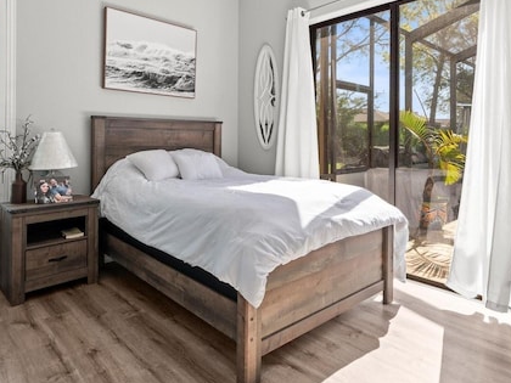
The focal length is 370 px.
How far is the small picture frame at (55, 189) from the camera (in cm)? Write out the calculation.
Opposite edges: (34, 192), (71, 192)
Real size ≈ 28.0 cm
Size in the image = 71 - 34 = 37 px
Distance from the camera = focal length * real size / size in the image = 370 * 28.0 / 37 = 280.0 cm
